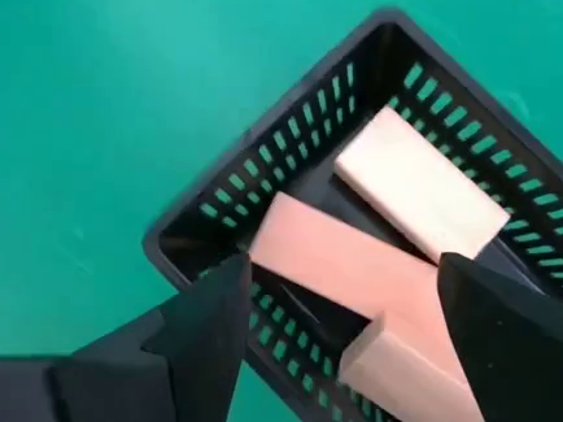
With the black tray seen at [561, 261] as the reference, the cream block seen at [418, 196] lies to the left in the picture.
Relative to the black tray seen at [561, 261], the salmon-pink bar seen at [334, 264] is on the left in the image.
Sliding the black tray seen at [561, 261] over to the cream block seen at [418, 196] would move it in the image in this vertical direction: up.
